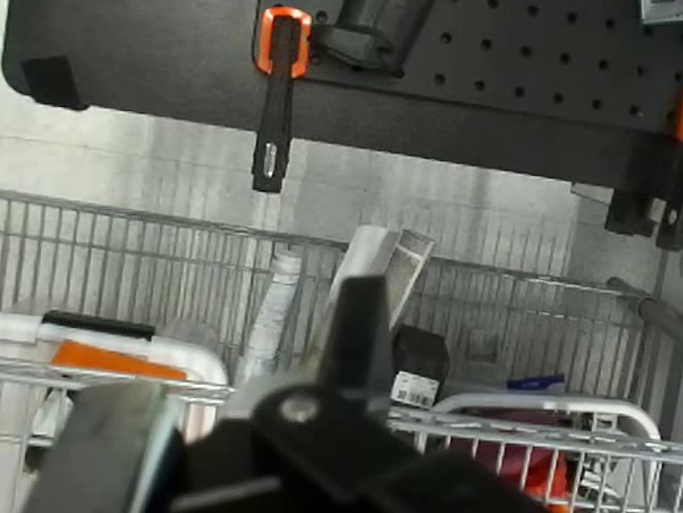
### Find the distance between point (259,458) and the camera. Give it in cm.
The depth is 11.8 centimeters.

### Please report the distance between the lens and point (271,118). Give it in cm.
Looks like 59.1 centimeters.

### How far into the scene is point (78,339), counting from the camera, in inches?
Depth: 44.5 inches.

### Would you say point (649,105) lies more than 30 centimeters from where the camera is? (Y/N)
Y

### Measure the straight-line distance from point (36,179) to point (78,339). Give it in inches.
Around 14.6 inches.

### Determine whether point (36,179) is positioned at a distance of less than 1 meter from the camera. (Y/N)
N

